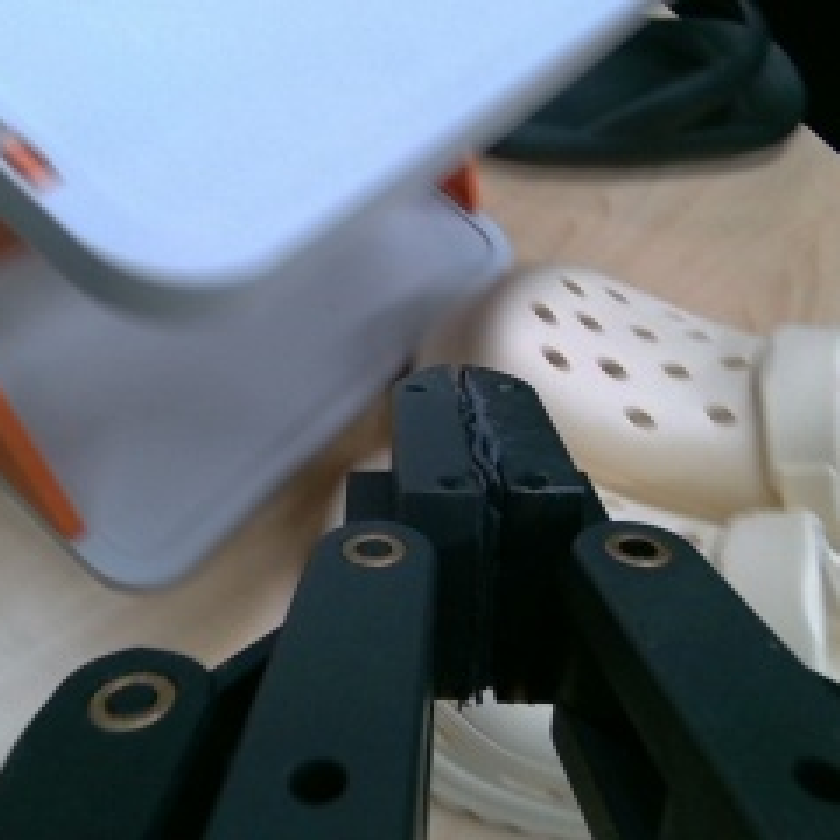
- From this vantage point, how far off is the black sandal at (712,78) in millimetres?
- 430 millimeters.
